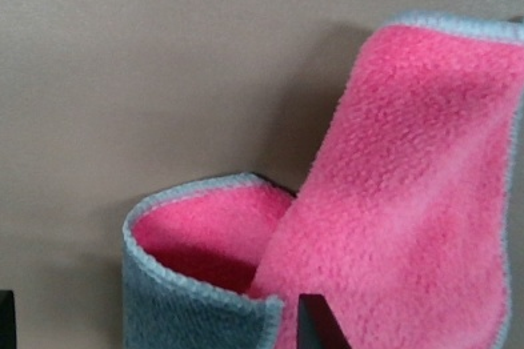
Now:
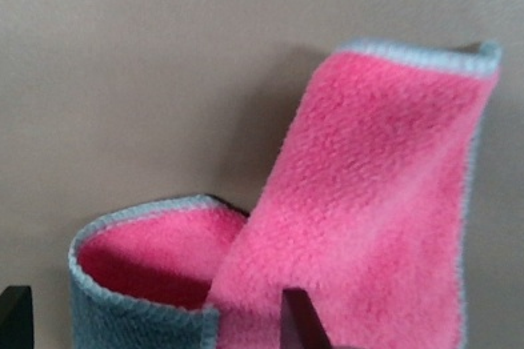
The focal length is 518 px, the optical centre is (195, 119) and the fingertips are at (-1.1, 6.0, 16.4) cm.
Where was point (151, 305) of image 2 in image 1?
[213, 289]
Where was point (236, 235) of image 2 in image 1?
[285, 211]
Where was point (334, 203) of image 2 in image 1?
[388, 174]
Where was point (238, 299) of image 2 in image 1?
[289, 274]
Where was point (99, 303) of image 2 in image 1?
[162, 283]
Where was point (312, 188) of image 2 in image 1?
[366, 160]
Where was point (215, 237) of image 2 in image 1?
[261, 214]
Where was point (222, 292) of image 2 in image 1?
[272, 268]
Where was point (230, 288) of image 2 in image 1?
[281, 263]
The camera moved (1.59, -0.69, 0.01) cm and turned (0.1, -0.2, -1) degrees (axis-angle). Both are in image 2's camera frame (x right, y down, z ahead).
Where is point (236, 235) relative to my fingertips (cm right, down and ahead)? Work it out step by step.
In image 1: (285, 211)
Lens distortion: small
Without the rotation = (285, 211) rotated by (-0.1, 0.2, 1) degrees = (285, 214)
Shift in x = 285 - 236 = 49 px
Pixels from centre = 285 - 195 = 90 px
Depth = (focal length × move right - pixels from centre × move ahead) / shift = (518 × 1.59 - 90 × 0.01) / 49 = (823.62 - 0.9) / 49 = 822.72 / 49 = 16.8 cm
Right of the camera = (x - centre x) × depth / focal length = (236 - 195) × 16.8 / 518 = 1.3 cm
Down from the camera = (y - centre y) × depth / focal length = (235 - 119) × 16.8 / 518 = 3.8 cm
Offset = (right, down, depth) - fingertips = (1.3, 3.8, 16.8) - (-1.1, 6.0, 16.4) = (2.4, -2.2, 0.4) cm
Would closing now pinch that exact spot? no
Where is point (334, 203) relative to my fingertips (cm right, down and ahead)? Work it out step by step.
In image 1: (388, 174)
Lens distortion: small
Without the rotation = (388, 174) rotated by (-0.1, 0.2, 1) degrees = (389, 178)
Shift in x = 389 - 334 = 55 px
Pixels from centre = 389 - 195 = 194 px
Depth = (focal length × move right - pixels from centre × move ahead) / shift = (518 × 1.59 - 194 × 0.01) / 55 = (823.62 - 1.94) / 55 = 821.68 / 55 = 14.9 cm
Right of the camera = (x - centre x) × depth / focal length = (334 - 195) × 14.9 / 518 = 4.0 cm
Down from the camera = (y - centre y) × depth / focal length = (203 - 119) × 14.9 / 518 = 2.4 cm
Offset = (right, down, depth) - fingertips = (4.0, 2.4, 14.9) - (-1.1, 6.0, 16.4) = (5.1, -3.6, -1.5) cm
Would closing now pinch that exact spot? no
